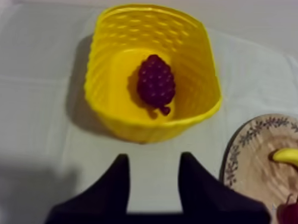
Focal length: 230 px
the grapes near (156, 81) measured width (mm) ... 69
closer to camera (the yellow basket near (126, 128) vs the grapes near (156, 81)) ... yellow basket
